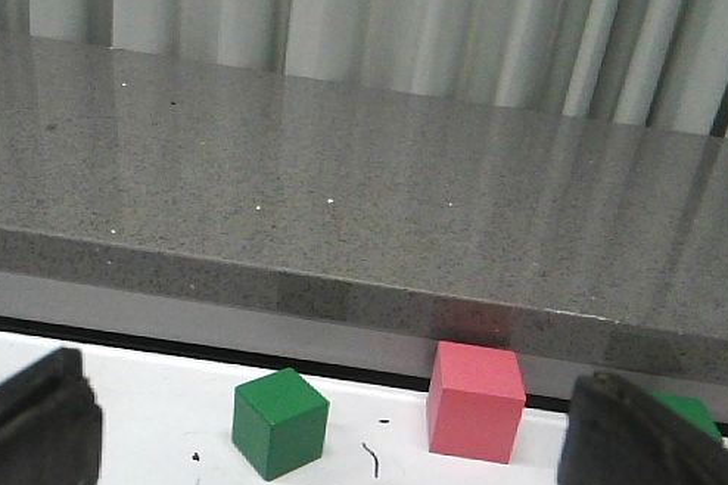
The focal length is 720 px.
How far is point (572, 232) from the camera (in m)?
0.706
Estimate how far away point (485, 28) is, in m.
1.119
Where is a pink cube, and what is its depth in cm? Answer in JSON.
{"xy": [475, 395], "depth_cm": 50.9}
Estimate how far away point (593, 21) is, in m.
1.078
